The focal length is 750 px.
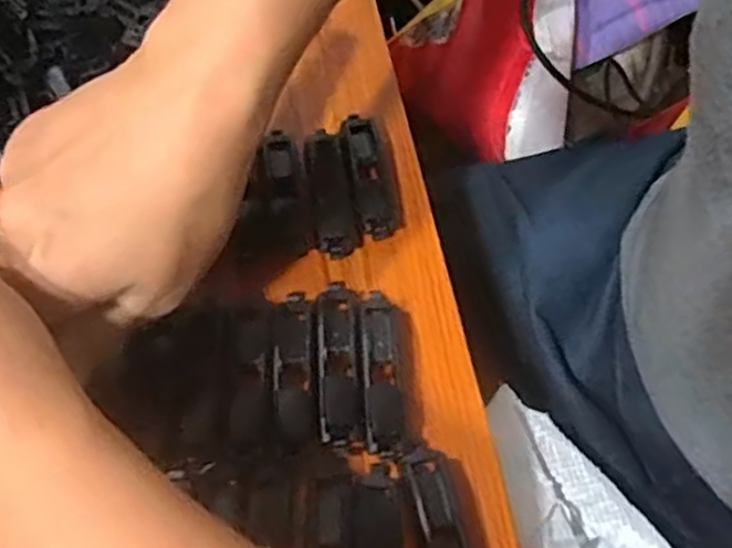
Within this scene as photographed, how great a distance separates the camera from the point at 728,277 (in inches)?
8.82

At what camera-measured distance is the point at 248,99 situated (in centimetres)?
24.7

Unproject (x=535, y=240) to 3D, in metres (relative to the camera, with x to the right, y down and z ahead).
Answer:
(0.101, -0.020, 0.448)

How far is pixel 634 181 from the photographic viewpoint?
45.9cm

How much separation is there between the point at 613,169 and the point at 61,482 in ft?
1.28

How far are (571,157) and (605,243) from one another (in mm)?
92

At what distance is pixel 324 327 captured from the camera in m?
0.32

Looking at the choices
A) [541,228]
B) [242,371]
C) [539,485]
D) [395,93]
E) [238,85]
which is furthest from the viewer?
[541,228]

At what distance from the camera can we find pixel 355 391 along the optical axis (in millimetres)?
308

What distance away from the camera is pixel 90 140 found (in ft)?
0.80

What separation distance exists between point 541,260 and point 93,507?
324mm

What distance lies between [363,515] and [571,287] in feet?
0.70

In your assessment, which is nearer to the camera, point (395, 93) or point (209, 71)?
point (209, 71)

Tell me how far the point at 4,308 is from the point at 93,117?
2.89 inches

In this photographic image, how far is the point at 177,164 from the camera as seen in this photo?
0.790ft

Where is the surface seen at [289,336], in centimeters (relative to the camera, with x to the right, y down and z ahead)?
(-3.3, 2.7, 32.5)

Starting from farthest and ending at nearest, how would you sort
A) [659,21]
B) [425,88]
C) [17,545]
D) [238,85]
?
1. [425,88]
2. [659,21]
3. [238,85]
4. [17,545]

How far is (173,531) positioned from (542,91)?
0.48m

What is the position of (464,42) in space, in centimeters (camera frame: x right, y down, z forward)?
(9.0, -21.1, 68.6)

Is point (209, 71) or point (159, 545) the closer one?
point (159, 545)

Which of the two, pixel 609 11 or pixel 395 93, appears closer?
pixel 395 93

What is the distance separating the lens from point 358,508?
0.29 meters

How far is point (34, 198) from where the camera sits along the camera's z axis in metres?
0.23
